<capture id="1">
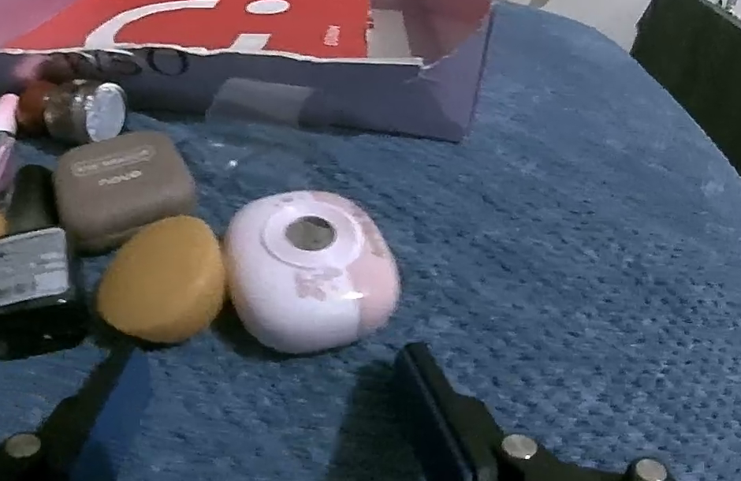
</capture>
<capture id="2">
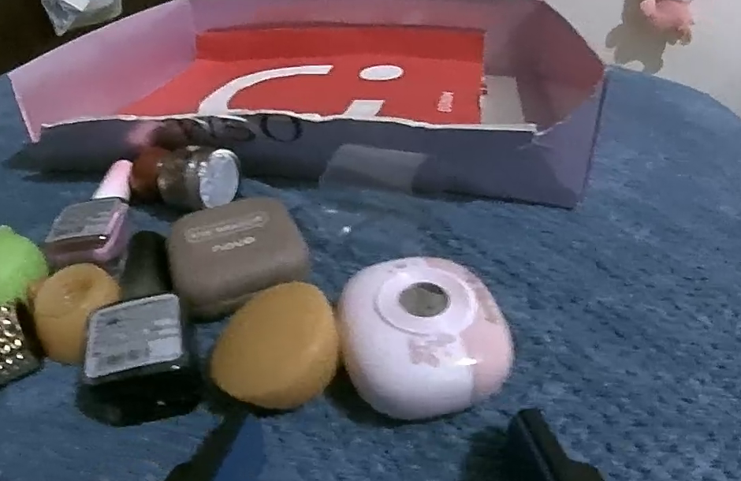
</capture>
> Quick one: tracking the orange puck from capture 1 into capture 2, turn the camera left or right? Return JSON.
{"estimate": "right"}
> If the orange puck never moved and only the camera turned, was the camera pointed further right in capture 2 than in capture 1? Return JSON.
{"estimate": "no"}
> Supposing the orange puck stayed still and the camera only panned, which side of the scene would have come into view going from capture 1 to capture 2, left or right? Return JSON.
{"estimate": "left"}
